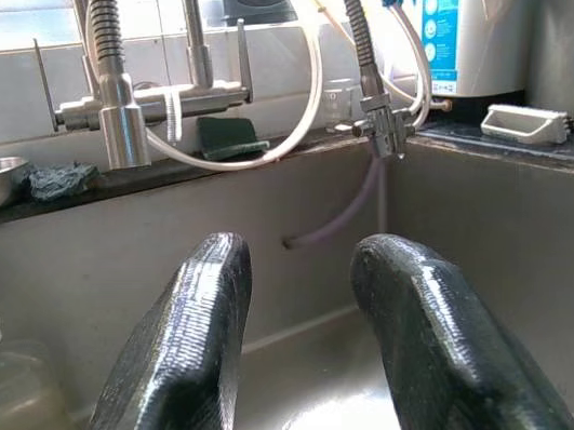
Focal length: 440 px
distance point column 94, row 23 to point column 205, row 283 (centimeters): 21.2
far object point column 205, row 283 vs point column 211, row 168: point column 211, row 168
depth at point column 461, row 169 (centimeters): 42.8
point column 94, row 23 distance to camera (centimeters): 22.6
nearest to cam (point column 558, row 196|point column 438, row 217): point column 558, row 196
